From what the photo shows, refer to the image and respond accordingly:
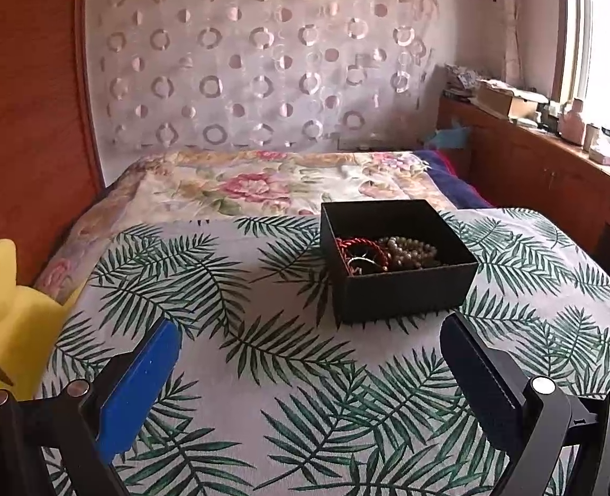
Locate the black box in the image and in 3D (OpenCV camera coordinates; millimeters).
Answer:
[409,286], at (89, 34, 266)

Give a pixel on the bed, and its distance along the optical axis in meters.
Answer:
(311, 396), 0.226 meters

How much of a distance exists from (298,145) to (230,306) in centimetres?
198.0

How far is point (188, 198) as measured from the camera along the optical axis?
3.514 ft

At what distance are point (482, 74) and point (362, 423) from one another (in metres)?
2.414

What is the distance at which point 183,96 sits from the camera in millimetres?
1819

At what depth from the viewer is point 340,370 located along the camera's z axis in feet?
0.803

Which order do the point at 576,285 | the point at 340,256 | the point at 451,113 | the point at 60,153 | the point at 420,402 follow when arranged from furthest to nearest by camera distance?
1. the point at 451,113
2. the point at 60,153
3. the point at 576,285
4. the point at 340,256
5. the point at 420,402

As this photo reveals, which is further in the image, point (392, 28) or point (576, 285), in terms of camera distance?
point (392, 28)

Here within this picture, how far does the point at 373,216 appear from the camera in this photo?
1.195 feet

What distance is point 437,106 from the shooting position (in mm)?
2060

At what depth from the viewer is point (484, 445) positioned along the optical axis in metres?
0.178

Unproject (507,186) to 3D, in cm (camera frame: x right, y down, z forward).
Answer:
(111.8, -32.5, 152.7)

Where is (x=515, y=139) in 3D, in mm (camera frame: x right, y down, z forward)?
(1124, -560, 1405)

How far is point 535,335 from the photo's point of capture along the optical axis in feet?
0.845

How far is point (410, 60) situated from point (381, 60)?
0.694ft

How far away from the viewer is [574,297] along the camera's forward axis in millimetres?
296

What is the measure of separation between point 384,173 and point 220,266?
112.4 centimetres

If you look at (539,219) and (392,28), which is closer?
(539,219)
